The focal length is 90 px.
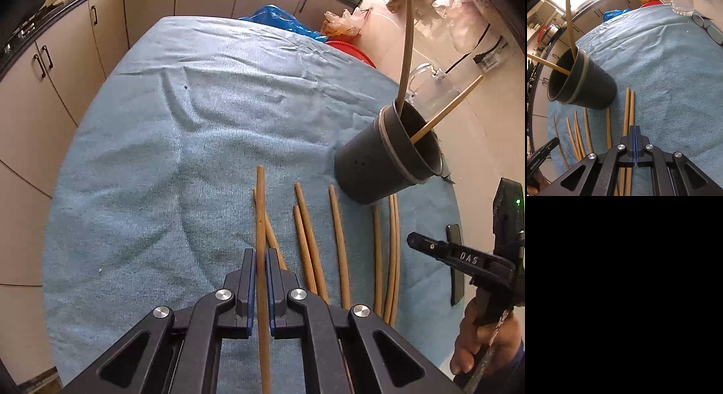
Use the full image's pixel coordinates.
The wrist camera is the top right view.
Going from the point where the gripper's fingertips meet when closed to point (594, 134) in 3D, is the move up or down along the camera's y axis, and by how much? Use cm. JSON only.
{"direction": "down", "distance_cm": 2.7}

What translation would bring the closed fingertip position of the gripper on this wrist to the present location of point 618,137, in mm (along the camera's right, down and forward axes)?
(-23, 21, 19)

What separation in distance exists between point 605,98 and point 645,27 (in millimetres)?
208

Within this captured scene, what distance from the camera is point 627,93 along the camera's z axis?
0.515ft

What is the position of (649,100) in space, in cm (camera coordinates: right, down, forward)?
(3.8, 0.4, 14.0)

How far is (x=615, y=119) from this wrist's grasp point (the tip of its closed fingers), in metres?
0.04

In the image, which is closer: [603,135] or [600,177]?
[600,177]

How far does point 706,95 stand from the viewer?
0.10 metres

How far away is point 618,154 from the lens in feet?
0.22

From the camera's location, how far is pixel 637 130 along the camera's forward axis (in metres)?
0.10

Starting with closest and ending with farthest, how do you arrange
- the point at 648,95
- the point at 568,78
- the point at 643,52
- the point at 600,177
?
1. the point at 600,177
2. the point at 568,78
3. the point at 648,95
4. the point at 643,52

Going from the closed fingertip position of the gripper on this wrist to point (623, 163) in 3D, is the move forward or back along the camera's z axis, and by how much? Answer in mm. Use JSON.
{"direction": "back", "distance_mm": 63}

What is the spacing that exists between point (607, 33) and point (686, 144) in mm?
358

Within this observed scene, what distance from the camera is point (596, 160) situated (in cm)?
6.1

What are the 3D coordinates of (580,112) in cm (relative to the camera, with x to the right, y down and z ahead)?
(-10.5, 3.2, 20.0)

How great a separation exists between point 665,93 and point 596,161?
12.7 cm

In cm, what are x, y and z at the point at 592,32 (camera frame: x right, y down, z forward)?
(-15.0, -29.0, 31.5)

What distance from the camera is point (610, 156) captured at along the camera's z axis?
64 mm

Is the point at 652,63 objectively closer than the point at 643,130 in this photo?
No

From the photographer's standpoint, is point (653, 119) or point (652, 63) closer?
point (653, 119)

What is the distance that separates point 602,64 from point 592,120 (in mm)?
130

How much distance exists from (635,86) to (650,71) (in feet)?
0.12

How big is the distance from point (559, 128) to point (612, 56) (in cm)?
27.2

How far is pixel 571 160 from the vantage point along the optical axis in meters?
0.18

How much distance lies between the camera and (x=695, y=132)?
0.10 metres

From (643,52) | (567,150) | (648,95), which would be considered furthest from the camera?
(567,150)

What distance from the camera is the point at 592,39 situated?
283 millimetres
